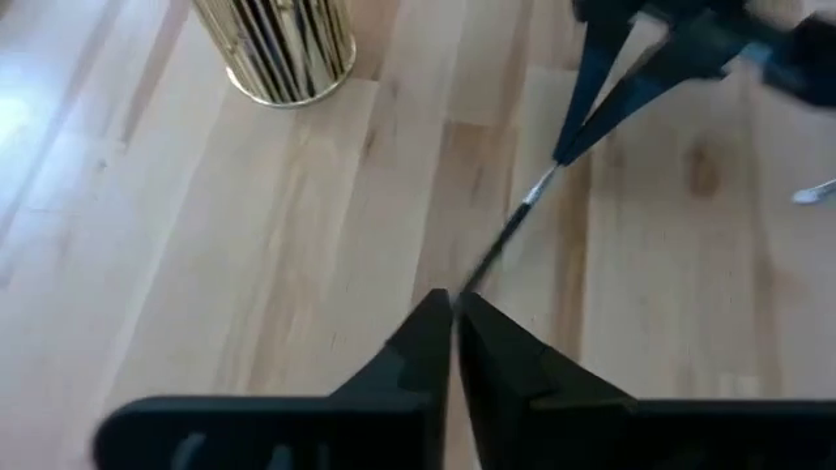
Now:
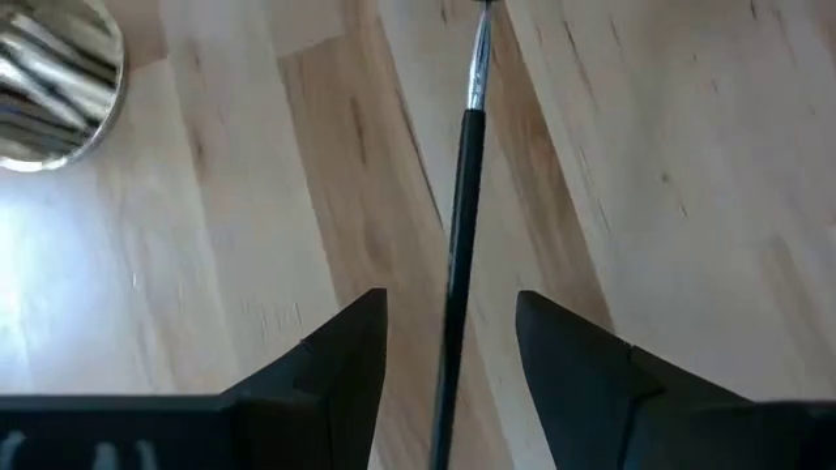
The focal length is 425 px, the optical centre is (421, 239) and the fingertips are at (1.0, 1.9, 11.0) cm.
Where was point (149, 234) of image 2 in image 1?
[309, 179]
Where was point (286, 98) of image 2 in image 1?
[440, 145]
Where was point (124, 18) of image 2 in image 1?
[361, 46]
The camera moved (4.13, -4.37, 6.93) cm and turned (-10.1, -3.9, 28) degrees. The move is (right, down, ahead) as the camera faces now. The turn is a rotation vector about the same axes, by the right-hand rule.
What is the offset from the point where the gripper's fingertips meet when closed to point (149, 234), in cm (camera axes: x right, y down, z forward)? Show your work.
Match in image 1: (309, 179)
Lens distortion: small
With the camera's turn undone = (309, 179) rotated by (10.1, 3.9, -28) degrees = (302, 159)
Shift in x = 302 - 149 = 153 px
Pixels from centre = 302 - 421 = -119 px
Depth = (focal length * move right - pixels from centre * move ahead) / shift = (425 * 4.13 - (-119) * 6.93) / 153 = (1755.25 - (-824.67)) / 153 = 2579.92 / 153 = 16.9 cm
Right of the camera = (x - centre x) * depth / focal length = (149 - 421) * 16.9 / 425 = -10.8 cm
Down from the camera = (y - centre y) * depth / focal length = (234 - 239) * 16.9 / 425 = -0.2 cm
Offset = (right, down, depth) - fingertips = (-10.8, -0.2, 16.9) - (1.0, 1.9, 11.0) = (-11.8, -2.1, 5.9) cm
If I closed now, would that point be between the fingertips? no
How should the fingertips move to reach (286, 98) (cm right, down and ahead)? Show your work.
Match in image 1: (440, 145)
Lens distortion: small
With the camera's turn undone = (440, 145) rotated by (10.1, 3.9, -28) degrees = (402, 60)
Shift in x = 402 - 286 = 116 px
Pixels from centre = 402 - 421 = -19 px
Depth = (focal length * move right - pixels from centre * move ahead) / shift = (425 * 4.13 - (-19) * 6.93) / 116 = (1755.25 - (-131.67)) / 116 = 1886.92 / 116 = 16.3 cm
Right of the camera = (x - centre x) * depth / focal length = (286 - 421) * 16.3 / 425 = -5.2 cm
Down from the camera = (y - centre y) * depth / focal length = (98 - 239) * 16.3 / 425 = -5.4 cm
Offset = (right, down, depth) - fingertips = (-5.2, -5.4, 16.3) - (1.0, 1.9, 11.0) = (-6.2, -7.3, 5.3) cm
If I closed now, would that point be between the fingertips? no
